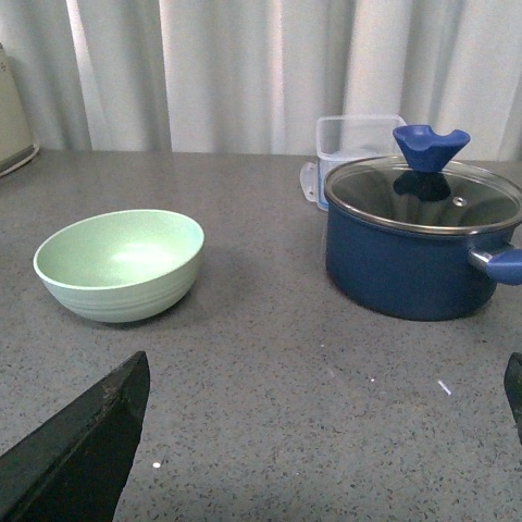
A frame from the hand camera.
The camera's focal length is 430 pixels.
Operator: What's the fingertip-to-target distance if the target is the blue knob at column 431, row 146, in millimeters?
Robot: 286
